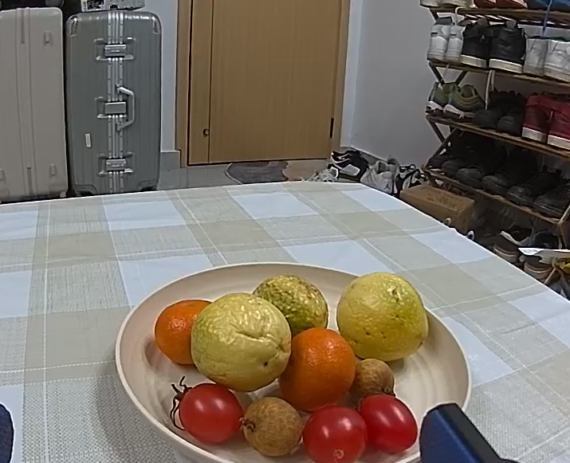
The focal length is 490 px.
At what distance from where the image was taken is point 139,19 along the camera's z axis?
6.112ft

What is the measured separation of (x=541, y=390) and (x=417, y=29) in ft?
8.471

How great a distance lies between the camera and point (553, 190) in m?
1.772

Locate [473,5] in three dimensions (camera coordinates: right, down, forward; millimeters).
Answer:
(854, -986, 1881)

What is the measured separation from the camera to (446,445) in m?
0.098

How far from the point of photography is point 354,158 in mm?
2908

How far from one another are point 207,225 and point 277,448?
380 mm

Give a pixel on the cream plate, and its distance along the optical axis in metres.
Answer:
(448, 356), 0.345 metres

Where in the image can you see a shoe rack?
(508, 81)

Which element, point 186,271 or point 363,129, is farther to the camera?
point 363,129

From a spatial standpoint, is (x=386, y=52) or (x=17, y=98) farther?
(x=386, y=52)

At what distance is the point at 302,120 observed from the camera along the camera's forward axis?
303.4cm

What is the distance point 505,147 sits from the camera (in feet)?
6.761

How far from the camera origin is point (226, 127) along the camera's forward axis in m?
2.816

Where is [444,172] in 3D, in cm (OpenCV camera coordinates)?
(73.8, -27.5, 217.0)

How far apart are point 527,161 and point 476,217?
1.155 feet

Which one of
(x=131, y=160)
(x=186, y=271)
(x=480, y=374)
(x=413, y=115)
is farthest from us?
(x=413, y=115)

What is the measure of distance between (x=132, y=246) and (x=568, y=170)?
1.884 metres

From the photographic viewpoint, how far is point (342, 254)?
0.552 meters
